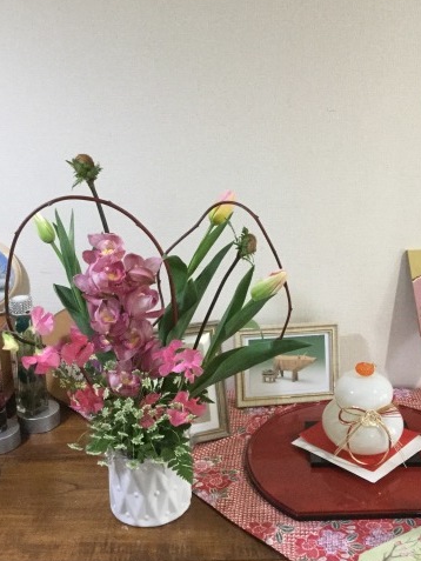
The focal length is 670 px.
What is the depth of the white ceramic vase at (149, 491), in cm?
91.0
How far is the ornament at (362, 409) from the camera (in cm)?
98.4
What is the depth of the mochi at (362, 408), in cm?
98.4
